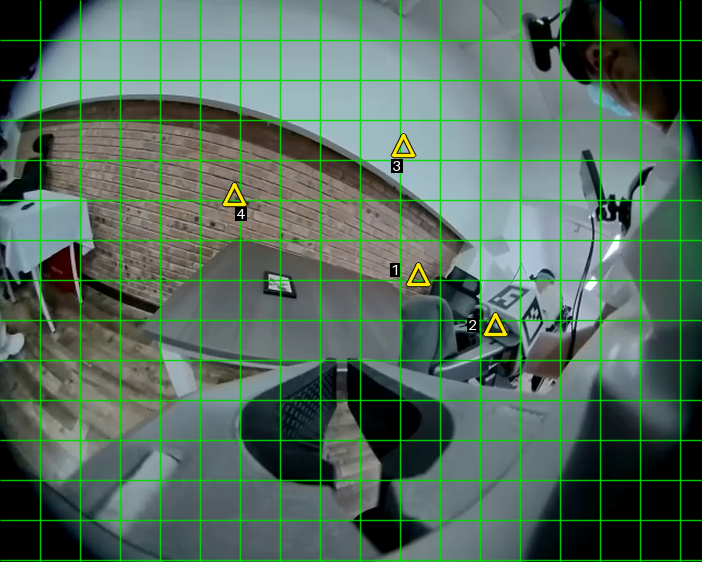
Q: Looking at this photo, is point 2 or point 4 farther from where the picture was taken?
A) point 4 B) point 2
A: A) point 4
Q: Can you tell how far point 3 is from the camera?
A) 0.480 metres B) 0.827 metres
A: B) 0.827 metres
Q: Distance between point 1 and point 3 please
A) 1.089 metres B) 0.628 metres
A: A) 1.089 metres
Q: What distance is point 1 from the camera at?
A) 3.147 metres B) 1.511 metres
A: B) 1.511 metres
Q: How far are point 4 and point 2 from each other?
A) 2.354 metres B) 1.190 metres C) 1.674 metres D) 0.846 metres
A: B) 1.190 metres
